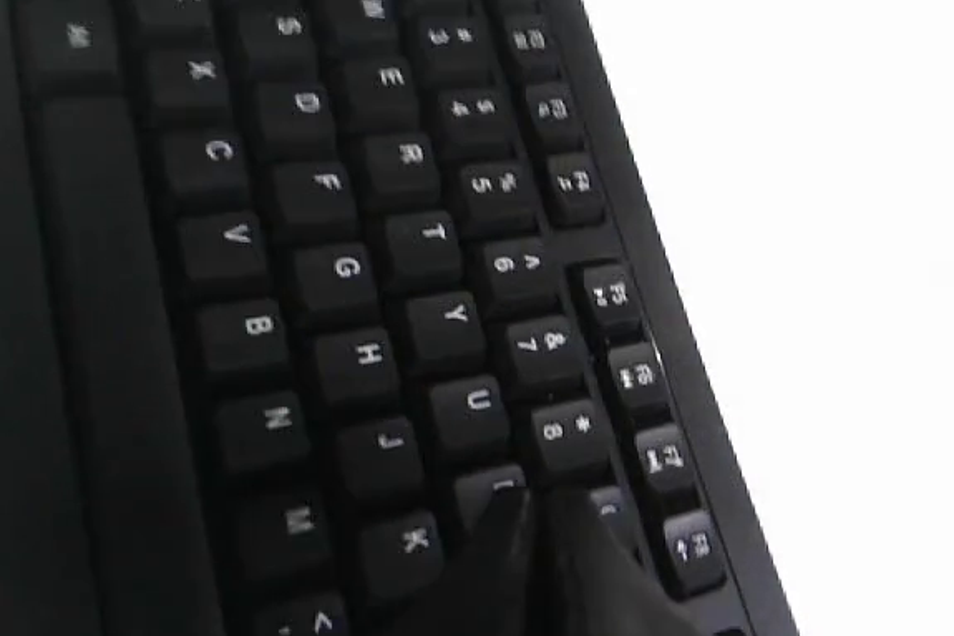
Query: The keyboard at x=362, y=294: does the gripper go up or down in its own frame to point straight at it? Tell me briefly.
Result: It's up.
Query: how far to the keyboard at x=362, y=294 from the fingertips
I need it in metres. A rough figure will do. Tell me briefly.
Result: It measures 0.07 metres.
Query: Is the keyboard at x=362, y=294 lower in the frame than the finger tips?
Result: No.
